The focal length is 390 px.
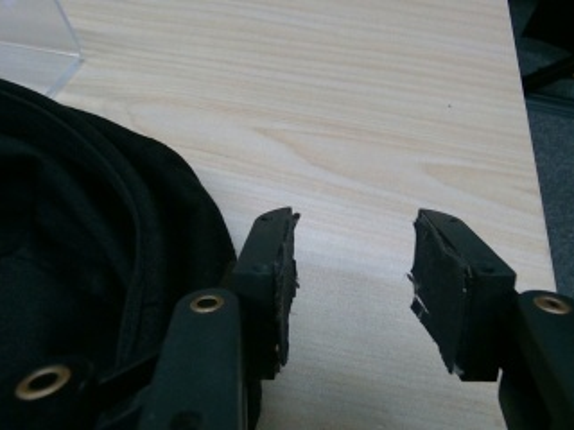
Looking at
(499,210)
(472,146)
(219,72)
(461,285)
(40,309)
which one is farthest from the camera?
(219,72)

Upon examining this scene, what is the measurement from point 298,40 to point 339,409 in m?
0.22

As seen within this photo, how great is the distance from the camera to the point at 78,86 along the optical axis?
22.7cm

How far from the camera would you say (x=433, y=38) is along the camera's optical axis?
10.19 inches

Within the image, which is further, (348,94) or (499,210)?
(348,94)

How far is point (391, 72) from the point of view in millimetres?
237

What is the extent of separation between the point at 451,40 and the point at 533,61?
0.99 meters

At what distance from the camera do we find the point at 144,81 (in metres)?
0.23

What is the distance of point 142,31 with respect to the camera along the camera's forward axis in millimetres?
259

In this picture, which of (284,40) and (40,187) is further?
(284,40)

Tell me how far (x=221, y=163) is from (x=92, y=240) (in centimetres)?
7.9

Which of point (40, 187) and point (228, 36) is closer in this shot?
point (40, 187)

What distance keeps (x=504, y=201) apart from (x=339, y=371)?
11.4 cm

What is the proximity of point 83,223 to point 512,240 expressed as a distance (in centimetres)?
17.1

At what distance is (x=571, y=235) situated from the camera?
0.76 meters

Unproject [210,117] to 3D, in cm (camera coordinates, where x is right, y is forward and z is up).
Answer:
(-4.1, 21.3, 5.3)

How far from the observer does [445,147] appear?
20.0cm

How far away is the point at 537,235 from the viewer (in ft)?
0.55

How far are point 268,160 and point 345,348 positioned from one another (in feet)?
0.32

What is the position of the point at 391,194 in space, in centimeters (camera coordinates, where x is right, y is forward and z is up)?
(5.0, 18.3, 1.0)

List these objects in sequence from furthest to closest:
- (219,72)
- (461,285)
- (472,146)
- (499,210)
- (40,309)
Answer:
(219,72) > (472,146) > (499,210) > (40,309) > (461,285)

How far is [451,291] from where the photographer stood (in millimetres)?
78

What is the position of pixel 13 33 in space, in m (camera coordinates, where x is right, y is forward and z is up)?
(-0.162, 0.246, 0.109)
